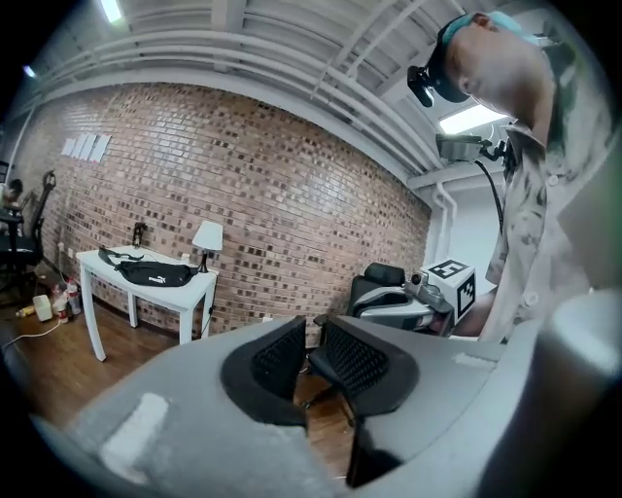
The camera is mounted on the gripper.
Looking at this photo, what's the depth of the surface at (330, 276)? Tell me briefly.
It's roughly 1.43 m from the lens.
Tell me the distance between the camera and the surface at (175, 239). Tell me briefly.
The surface at (175, 239) sits about 0.91 m away.
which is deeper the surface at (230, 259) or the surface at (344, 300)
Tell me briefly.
The surface at (344, 300) is the farther one.
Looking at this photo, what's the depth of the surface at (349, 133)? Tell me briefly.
Close to 1.39 m.
